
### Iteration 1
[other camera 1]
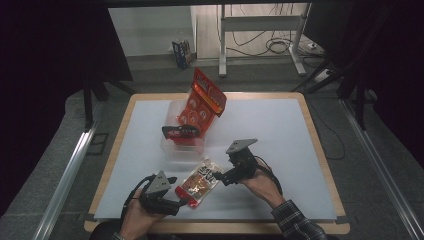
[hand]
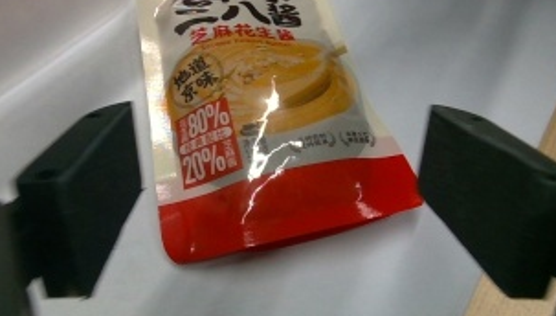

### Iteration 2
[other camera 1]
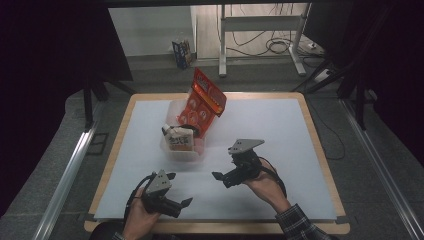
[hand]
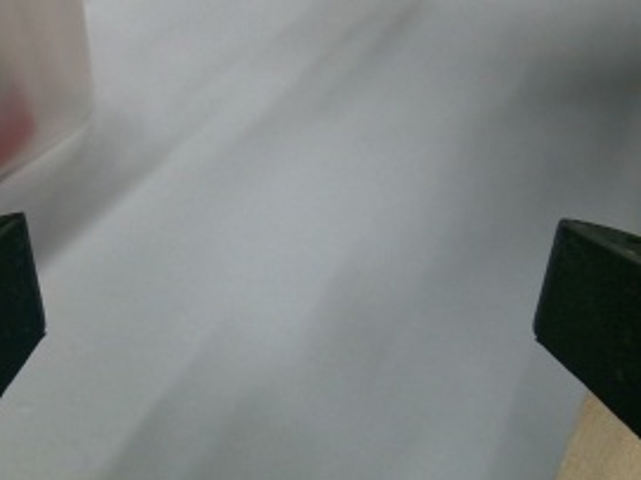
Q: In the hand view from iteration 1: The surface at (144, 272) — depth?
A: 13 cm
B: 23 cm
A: A
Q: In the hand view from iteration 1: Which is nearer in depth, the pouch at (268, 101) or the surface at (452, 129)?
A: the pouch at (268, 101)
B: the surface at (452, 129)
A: B
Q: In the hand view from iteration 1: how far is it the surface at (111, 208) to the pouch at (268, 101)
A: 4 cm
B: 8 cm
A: B
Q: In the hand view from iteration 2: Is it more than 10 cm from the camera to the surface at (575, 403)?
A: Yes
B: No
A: A
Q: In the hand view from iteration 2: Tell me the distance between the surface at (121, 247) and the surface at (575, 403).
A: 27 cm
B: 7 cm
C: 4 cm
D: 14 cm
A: D
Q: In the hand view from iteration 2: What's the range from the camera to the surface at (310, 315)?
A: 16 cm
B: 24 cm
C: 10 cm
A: A
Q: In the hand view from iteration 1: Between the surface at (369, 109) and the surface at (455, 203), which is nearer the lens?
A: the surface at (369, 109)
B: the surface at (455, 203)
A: B
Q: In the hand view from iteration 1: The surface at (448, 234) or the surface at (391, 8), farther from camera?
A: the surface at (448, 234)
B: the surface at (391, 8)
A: B
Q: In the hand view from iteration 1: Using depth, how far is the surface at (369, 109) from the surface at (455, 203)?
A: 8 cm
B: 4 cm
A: A
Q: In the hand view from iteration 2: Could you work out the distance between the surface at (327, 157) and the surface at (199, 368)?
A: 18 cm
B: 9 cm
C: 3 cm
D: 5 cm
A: B
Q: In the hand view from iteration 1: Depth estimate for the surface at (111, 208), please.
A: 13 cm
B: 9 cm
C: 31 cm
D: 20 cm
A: B
